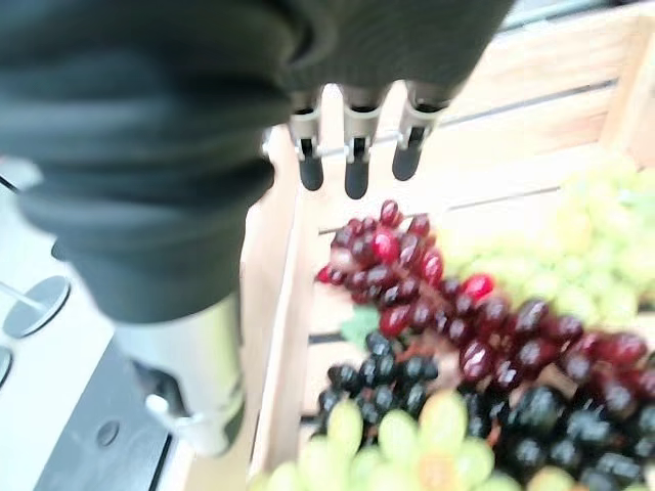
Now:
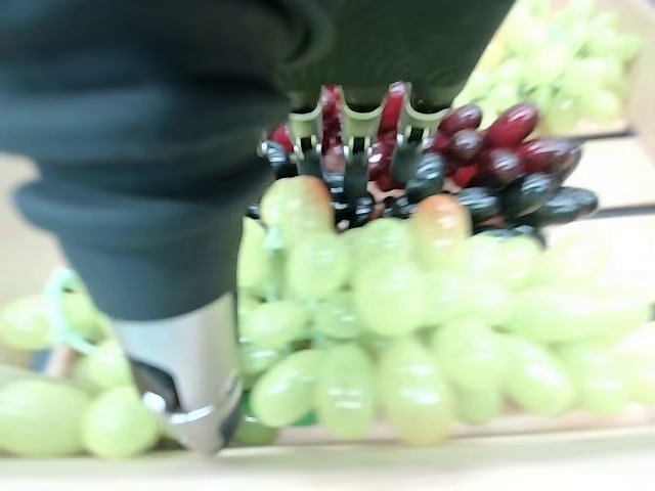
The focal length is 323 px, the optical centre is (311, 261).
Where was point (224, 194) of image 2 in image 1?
on the gripper
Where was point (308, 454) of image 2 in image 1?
out of view
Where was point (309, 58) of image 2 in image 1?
on the gripper
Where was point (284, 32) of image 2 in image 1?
on the gripper
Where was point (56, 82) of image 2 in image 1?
on the gripper
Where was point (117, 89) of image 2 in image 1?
on the gripper
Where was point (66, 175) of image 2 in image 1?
on the gripper
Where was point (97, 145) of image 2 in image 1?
on the gripper
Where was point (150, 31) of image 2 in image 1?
on the gripper
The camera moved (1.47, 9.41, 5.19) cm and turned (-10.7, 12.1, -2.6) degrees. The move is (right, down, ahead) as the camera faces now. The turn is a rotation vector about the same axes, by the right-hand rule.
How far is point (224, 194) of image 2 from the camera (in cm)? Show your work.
Same point in image 1: it moves with the camera, so can't triangulate
Depth: about 5.4 cm
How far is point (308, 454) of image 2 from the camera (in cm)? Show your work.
Same point in image 1: out of view, so can't triangulate
Depth: about 11.8 cm
